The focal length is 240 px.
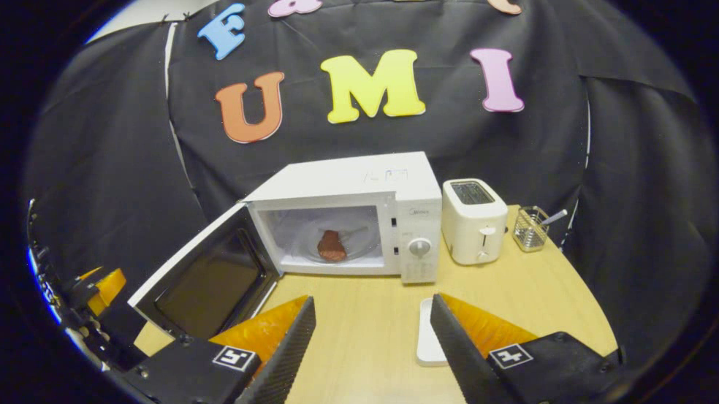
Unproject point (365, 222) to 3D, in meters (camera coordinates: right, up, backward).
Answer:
(0.018, -0.067, -0.676)

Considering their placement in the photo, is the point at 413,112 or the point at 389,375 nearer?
the point at 389,375

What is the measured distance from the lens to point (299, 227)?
0.696m

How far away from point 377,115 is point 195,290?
2.699 ft

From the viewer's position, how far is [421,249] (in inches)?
16.99

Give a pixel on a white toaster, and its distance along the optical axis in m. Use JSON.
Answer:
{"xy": [474, 221], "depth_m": 0.472}

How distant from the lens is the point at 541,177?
747 millimetres

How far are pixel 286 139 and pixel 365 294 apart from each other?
0.704 meters

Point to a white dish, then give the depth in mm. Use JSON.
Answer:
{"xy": [429, 342], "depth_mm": 341}

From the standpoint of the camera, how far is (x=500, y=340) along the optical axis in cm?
7.3

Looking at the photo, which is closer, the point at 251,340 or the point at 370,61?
the point at 251,340

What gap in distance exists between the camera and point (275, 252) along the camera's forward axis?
55.7cm

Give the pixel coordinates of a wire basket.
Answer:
(530, 229)

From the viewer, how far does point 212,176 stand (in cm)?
85.4

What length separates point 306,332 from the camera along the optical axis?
11.5 centimetres

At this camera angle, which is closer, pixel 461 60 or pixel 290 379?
pixel 290 379

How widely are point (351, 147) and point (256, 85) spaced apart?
0.489 m

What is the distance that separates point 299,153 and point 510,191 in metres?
0.869

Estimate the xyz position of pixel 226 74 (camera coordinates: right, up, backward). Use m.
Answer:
(-0.536, 0.581, -0.686)

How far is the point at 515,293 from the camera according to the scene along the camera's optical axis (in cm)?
40.0
